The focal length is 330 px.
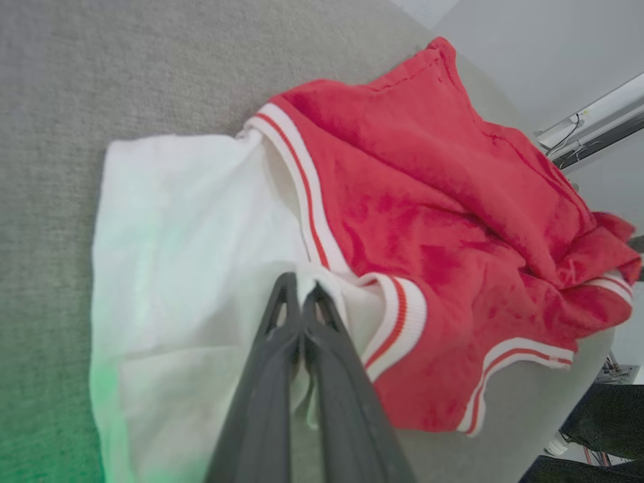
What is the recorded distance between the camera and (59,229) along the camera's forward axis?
3.42 inches

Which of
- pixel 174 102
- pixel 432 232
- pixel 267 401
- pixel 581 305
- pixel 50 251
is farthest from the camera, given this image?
pixel 581 305

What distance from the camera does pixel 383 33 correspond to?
260mm

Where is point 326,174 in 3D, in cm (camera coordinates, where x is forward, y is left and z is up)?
(14.2, -0.2, 2.9)

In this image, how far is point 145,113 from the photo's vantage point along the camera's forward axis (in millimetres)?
112

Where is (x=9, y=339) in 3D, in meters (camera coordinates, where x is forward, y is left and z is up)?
(0.075, 0.077, -0.024)

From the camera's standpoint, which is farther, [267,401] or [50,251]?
[50,251]

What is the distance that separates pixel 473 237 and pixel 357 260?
9.2 centimetres

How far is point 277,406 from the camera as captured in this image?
61mm

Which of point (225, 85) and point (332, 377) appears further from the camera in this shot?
point (225, 85)

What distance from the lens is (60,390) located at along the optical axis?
79mm

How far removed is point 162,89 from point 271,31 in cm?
8.8

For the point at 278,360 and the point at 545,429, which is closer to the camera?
the point at 278,360

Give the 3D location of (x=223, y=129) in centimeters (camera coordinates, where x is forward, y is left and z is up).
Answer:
(13.0, 4.0, 4.5)

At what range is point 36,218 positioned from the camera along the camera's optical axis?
8.4 centimetres

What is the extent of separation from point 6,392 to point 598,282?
0.360m

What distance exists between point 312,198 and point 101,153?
0.075 metres

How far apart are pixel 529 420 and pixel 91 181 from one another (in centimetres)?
26.3

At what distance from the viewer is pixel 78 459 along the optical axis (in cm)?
7.7

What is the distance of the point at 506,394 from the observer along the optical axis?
0.204m

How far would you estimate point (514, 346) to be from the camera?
21.1cm

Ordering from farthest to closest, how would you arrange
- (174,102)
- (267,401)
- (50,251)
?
(174,102) → (50,251) → (267,401)
